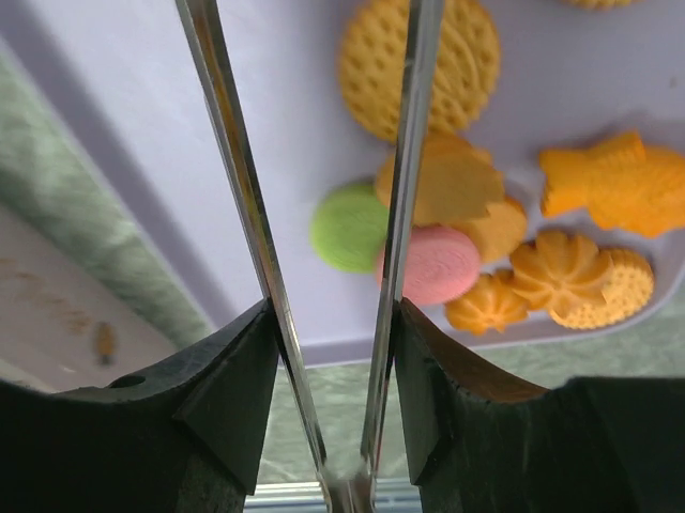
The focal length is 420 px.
[request] Will moving the gripper forward by 1 centimeter undershoot the pink cookie at pixel (443, 259) at the fingertips?
A. Yes B. No
[reply] A. Yes
[request] Along the image's horizontal axis, which side of the jaws does the pink cookie at pixel (443, 259) fall on?
A. left B. right
[reply] B. right
[request] Right or left: which way would the orange cookie at pixel (490, 305) need to move to be horizontally centred in the frame?
A. left B. right
[reply] A. left
[request] Would a 6 centimeters forward shift leave the gripper's fingertips beyond the orange cookie at pixel (490, 305)?
A. Yes B. No
[reply] A. Yes
